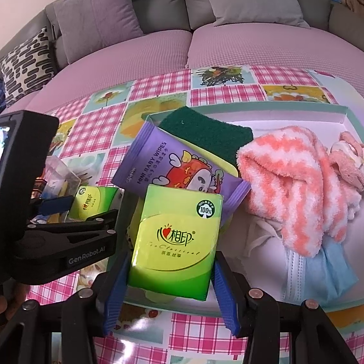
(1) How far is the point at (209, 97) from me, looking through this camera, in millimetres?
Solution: 307 millimetres, roughly.
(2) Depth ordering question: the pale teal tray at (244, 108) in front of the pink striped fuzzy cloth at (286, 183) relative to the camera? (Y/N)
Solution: N
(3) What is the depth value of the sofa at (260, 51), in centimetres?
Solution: About 41.1 centimetres.
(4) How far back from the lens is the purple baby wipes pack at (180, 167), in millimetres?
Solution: Estimated at 155 millimetres.
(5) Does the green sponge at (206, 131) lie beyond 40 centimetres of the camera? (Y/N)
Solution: N
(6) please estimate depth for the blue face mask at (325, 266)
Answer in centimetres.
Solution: 11.5 centimetres from the camera.
